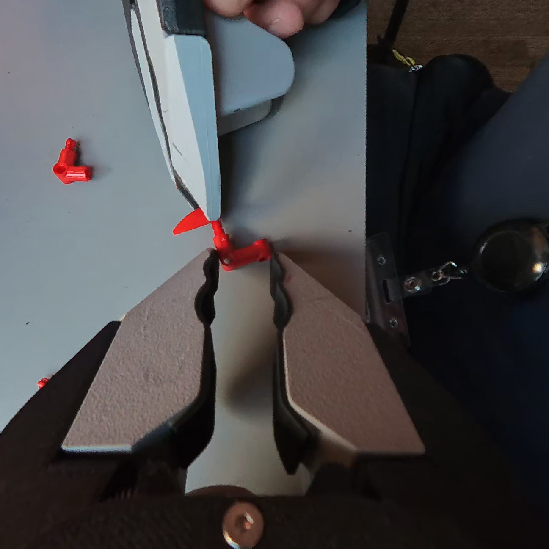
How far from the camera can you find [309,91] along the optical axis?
18.2 cm

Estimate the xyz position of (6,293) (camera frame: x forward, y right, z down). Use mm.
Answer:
(150, -126, 9)

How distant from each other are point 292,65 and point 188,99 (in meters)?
0.05

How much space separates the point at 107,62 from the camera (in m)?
0.19

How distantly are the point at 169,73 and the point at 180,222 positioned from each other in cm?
6.0

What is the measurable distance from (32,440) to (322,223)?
0.13 meters

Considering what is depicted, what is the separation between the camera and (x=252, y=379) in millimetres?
141

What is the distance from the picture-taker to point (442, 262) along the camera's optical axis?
7.88 inches

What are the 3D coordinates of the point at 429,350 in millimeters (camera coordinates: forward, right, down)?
(200, 87, 44)

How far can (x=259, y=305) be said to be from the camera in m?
0.15

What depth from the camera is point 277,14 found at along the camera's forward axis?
151 millimetres

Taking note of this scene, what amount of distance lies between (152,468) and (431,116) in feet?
1.00

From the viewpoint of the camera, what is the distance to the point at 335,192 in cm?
16.6

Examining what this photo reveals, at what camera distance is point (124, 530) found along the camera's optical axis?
0.05 metres

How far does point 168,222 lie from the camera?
0.16 m

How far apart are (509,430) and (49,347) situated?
0.21 meters

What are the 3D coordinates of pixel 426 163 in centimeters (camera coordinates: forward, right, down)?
(26.5, 11.0, -8.1)

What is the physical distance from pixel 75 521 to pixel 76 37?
0.24m
